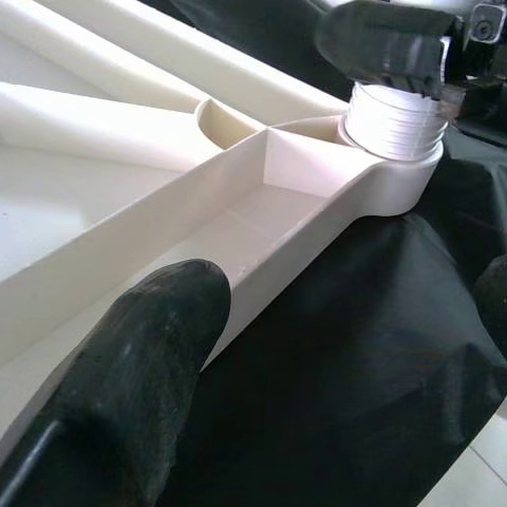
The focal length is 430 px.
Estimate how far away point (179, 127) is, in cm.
18.6
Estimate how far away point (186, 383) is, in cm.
7.6
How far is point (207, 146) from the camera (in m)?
0.187
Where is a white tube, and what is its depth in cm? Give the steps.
Pixel: (399, 126)
Opposite edges: (349, 110), (441, 138)
Size in the image = sqrt((441 - 349)^2 + (138 - 110)^2) = 96 px
Physical size ≈ 4.3 cm
Depth = focal length * physical size / size in the image = 430 * 4.3 / 96 = 19.3 cm
